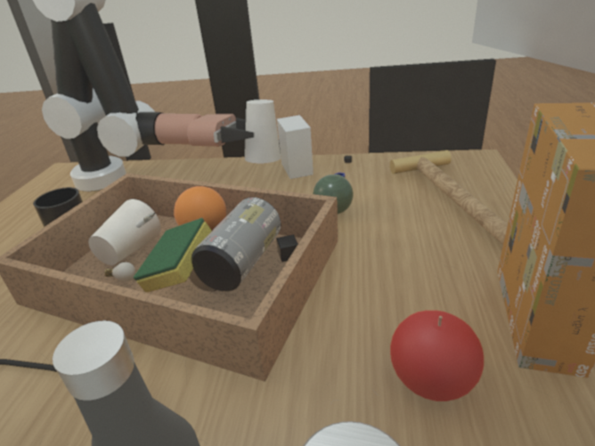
Q: Estimate, in the real 3D scene, the distance from the cup at (x=124, y=232) to the can at (x=236, y=245). In m, please.
A: 0.214
Q: i need the depth for the can at (x=236, y=245)
In m, please.
A: 0.475
Q: How far away does the bulb at (x=121, y=271) sit from the point where this was shot in m?
A: 0.567
Q: Measure how far the spot at (x=532, y=193) and the sponge at (x=172, y=256) are from each other. In m, please.
A: 0.391
Q: How much extra depth does the cup at (x=124, y=232) have over the sponge at (x=172, y=256) in m?
A: 0.095
Q: Tell me the distance from the viewpoint to the spot at (x=71, y=150). In m, please.
A: 2.473
Q: how far apart the bulb at (x=121, y=271) and the spot at (x=73, y=417)
In m, please.
A: 0.202
